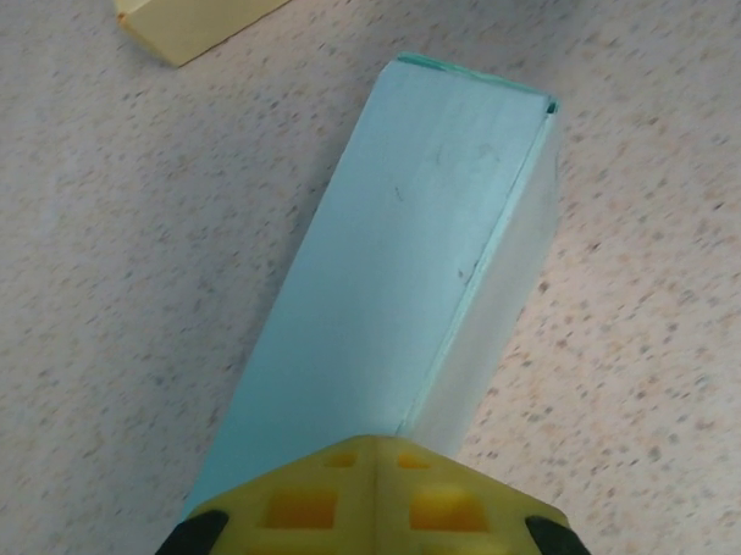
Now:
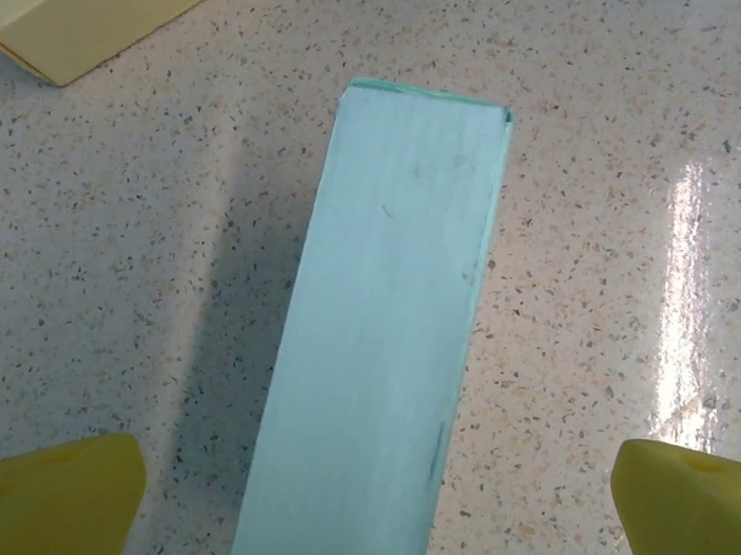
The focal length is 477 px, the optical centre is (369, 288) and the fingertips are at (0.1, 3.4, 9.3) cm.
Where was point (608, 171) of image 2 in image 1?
[705, 200]
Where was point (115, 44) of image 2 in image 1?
[223, 30]
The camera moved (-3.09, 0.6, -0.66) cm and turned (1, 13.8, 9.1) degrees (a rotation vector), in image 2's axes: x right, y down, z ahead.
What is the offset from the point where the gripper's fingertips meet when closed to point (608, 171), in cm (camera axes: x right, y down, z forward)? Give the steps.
In image 1: (705, 200)
Lens distortion: small
Corrected for the turn = (705, 200) rotated by (-1, -13.8, -9.1) degrees = (541, 181)
Shift in x = 541 - 608 = -67 px
Pixels from centre = 541 - 369 = 172 px
Depth = (focal length * move right - pixels from centre * move ahead) / shift = (477 * (-3.09) - 172 * (-0.66)) / (-67) = (-1473.93 - (-113.52)) / (-67) = -1360.41 / (-67) = 20.3 cm
Right of the camera = (x - centre x) * depth / focal length = (608 - 369) * 20.3 / 477 = 10.2 cm
Down from the camera = (y - centre y) * depth / focal length = (171 - 288) * 20.3 / 477 = -5.0 cm
From the fingertips = (right, down, depth) - fingertips = (10.2, -5.0, 20.3) - (0.1, 3.4, 9.3) = (10.1, -8.4, 11.0) cm
Between the fingers? no
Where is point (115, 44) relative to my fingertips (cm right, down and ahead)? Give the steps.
In image 1: (223, 30)
Lens distortion: small
Corrected for the turn = (223, 30) rotated by (-1, -13.8, -9.1) degrees = (42, 48)
Shift in x = 42 - 115 = -73 px
Pixels from centre = 42 - 369 = -327 px
Depth = (focal length * move right - pixels from centre * move ahead) / shift = (477 * (-3.09) - (-327) * (-0.66)) / (-73) = (-1473.93 - 215.82) / (-73) = -1689.75 / (-73) = 23.1 cm
Right of the camera: about -12.5 cm
Down from the camera: about -11.9 cm
From the fingertips = (right, down, depth) - fingertips = (-12.5, -11.9, 23.1) - (0.1, 3.4, 9.3) = (-12.6, -15.3, 13.8) cm
Between the fingers? no
